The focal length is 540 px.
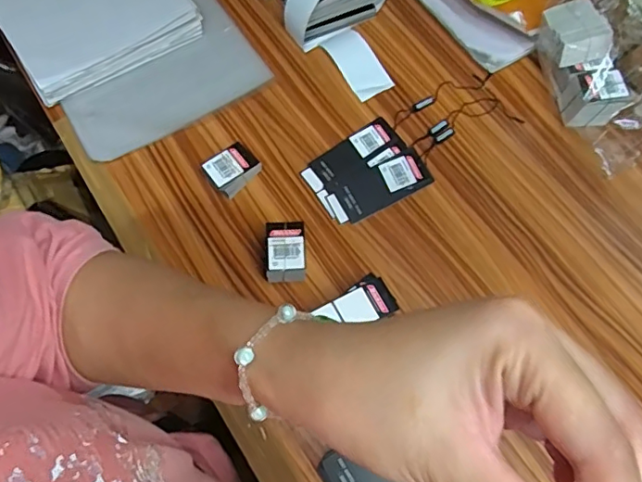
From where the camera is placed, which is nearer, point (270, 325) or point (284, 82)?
point (270, 325)

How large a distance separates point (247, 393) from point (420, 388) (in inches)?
2.81

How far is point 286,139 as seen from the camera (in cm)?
62.4

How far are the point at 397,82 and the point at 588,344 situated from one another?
1.196 ft

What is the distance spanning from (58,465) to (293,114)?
48.8 centimetres

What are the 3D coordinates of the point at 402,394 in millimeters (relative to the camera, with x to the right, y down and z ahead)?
(24, 46, 161)

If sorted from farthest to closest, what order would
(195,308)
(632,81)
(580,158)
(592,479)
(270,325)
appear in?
(580,158)
(632,81)
(195,308)
(270,325)
(592,479)

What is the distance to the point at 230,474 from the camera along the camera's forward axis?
0.541 meters

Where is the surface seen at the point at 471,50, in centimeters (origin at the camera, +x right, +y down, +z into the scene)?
(18.8, -23.9, 67.1)

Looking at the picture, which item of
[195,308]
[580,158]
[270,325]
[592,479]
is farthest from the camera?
[580,158]

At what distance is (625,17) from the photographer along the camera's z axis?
0.556m

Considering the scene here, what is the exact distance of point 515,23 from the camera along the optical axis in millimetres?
619

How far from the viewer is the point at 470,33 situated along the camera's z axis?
68.0 centimetres

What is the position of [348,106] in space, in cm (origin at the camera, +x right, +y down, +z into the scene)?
(3.3, -16.2, 64.3)

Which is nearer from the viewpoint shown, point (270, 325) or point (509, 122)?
point (270, 325)

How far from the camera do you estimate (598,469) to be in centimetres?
13.7

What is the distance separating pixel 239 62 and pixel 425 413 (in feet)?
1.924

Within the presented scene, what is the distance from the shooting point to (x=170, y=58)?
26.28 inches

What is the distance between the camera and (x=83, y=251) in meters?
0.306

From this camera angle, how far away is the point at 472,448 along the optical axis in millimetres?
152

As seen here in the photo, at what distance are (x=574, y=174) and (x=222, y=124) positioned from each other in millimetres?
408

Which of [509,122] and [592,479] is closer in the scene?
[592,479]

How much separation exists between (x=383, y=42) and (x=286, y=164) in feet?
0.709
